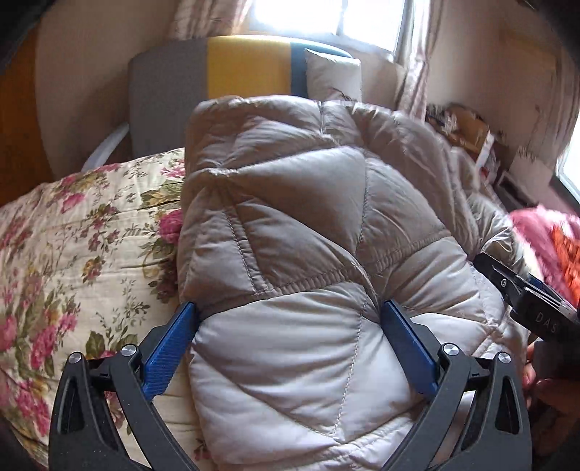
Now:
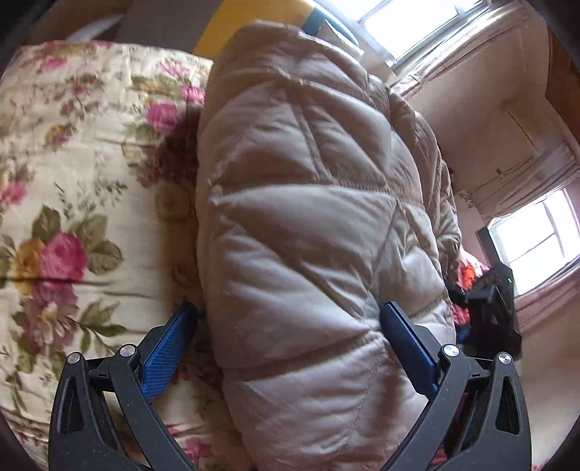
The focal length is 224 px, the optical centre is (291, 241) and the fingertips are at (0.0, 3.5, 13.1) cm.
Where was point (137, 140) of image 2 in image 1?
[154, 257]
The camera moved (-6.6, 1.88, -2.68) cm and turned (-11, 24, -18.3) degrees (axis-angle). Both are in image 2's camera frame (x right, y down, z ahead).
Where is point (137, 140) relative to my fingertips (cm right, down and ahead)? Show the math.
Same point in image 1: (154, 257)
Lens distortion: large, but it mostly cancels out here
Corrected for the turn = (154, 257) rotated by (11, -24, 18.3) degrees = (-29, 122)
Parallax in x = -29 - 137 = -166 px
Pixels from centre = -29 - 291 = -320 px
Depth = (focal length * move right - pixels from centre * move ahead) / parallax = (224 * (-6.6) - (-320) * (-2.68)) / (-166) = (-1478.4 - 857.6) / (-166) = -2336 / (-166) = 14.1 cm
Right of the camera ~ -12.9 cm
Down from the camera ~ -8.6 cm
From the fingertips = (right, down, depth) - fingertips = (-12.9, -8.6, 14.1) - (0.0, 3.5, 13.1) = (-12.9, -12.1, 1.0) cm
Between the fingers? no
